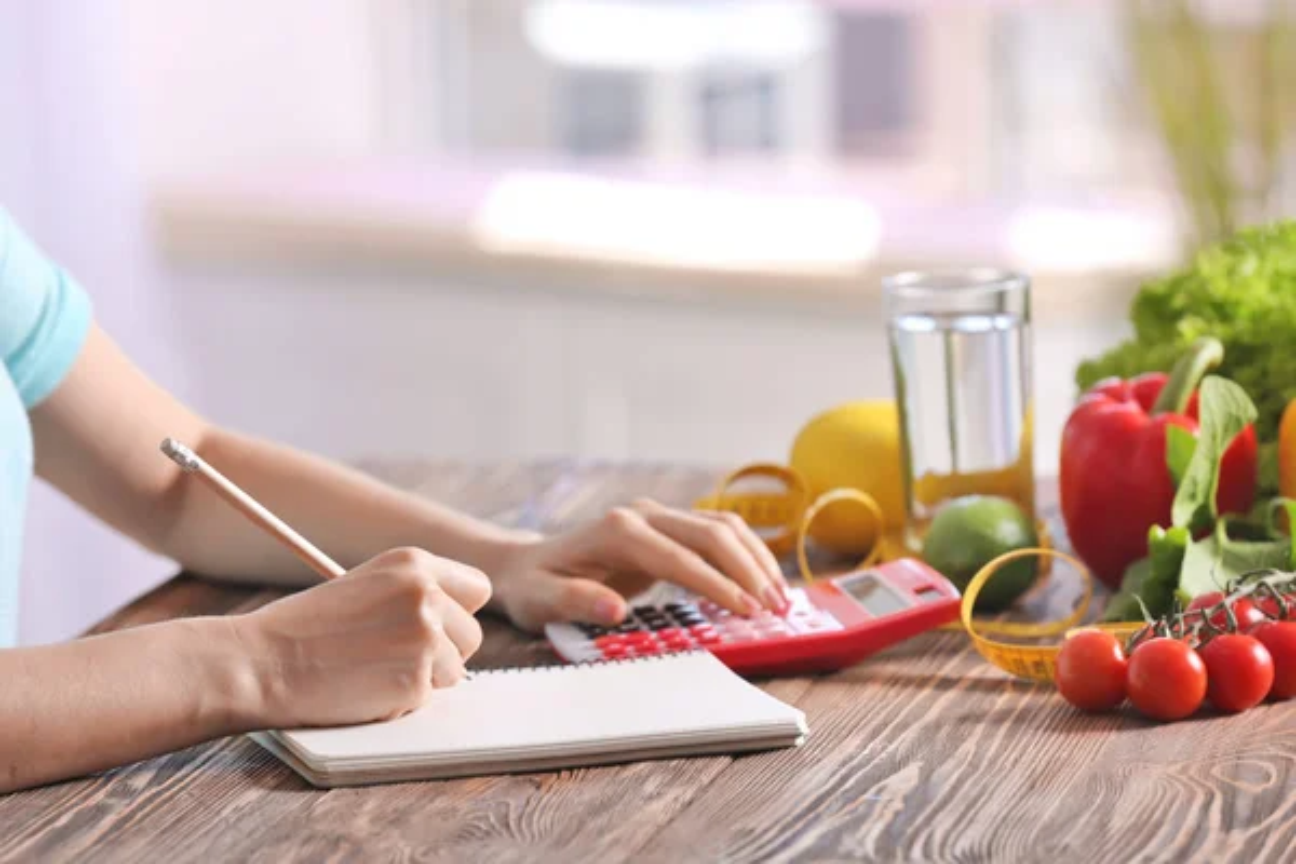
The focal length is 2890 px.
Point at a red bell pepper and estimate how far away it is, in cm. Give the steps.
Pixel: (1137, 463)
Opposite edges: (1076, 554), (1219, 344)
Size in pixels = √((1219 − 1076)² + (554 − 344)²) = 254 px
Actual size ≈ 10.6 cm
Depth = focal length × actual size / size in pixels = 2890 × 10.6 / 254 = 120.6 cm
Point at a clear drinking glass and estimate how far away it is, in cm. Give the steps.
Pixel: (962, 387)
Opposite edges: (919, 547), (960, 271)
Size in pixels = √((960 − 919)² + (547 − 271)²) = 279 px
Actual size ≈ 12.0 cm
Depth = focal length × actual size / size in pixels = 2890 × 12.0 / 279 = 124.3 cm
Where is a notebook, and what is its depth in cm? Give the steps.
Pixel: (549, 724)
Opposite edges: (251, 737), (800, 711)
Size in pixels = √((800 − 251)² + (737 − 711)²) = 550 px
Actual size ≈ 19.1 cm
Depth = focal length × actual size / size in pixels = 2890 × 19.1 / 550 = 100.4 cm
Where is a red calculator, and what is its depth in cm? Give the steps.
Pixel: (783, 636)
Opposite edges: (554, 649), (960, 597)
Size in pixels = √((960 − 554)² + (649 − 597)²) = 409 px
Actual size ≈ 15.8 cm
Depth = focal length × actual size / size in pixels = 2890 × 15.8 / 409 = 111.6 cm
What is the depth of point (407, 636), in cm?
101.4
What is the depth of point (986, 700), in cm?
106.6
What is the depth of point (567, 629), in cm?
113.1
